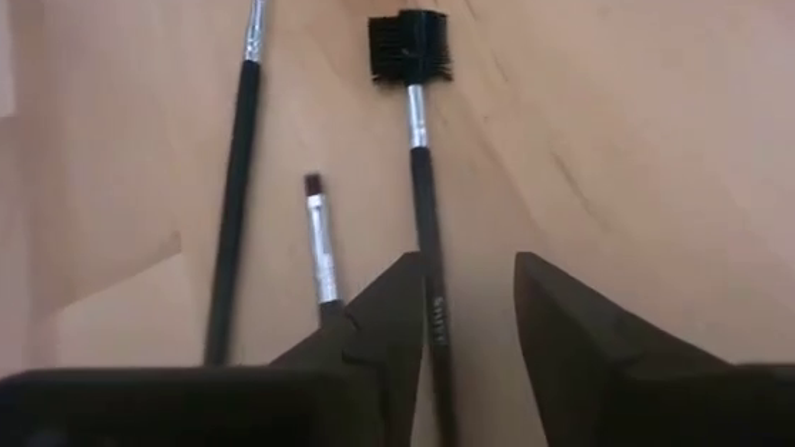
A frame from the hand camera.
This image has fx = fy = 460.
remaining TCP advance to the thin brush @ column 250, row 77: 5.9cm
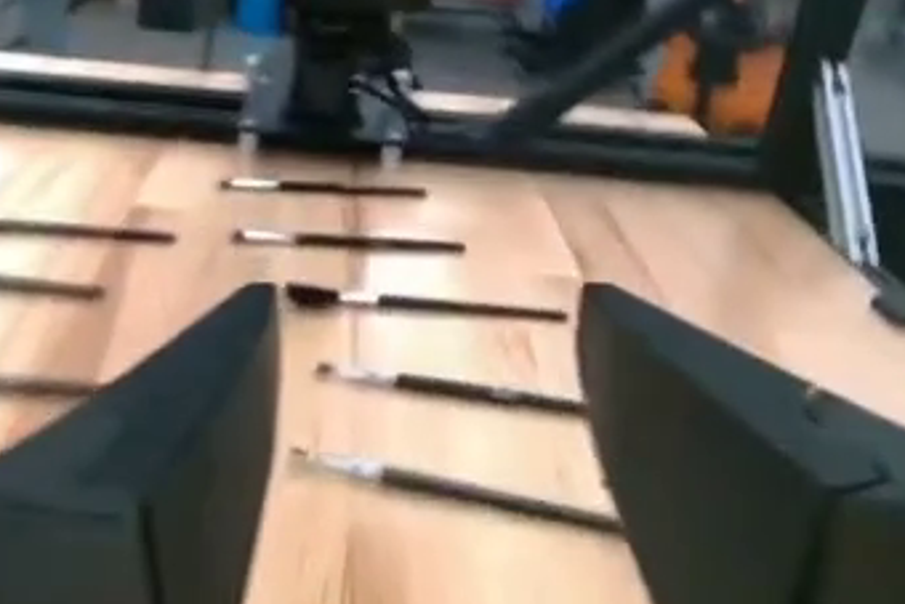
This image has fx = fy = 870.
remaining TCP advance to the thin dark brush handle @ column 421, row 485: 17.8cm
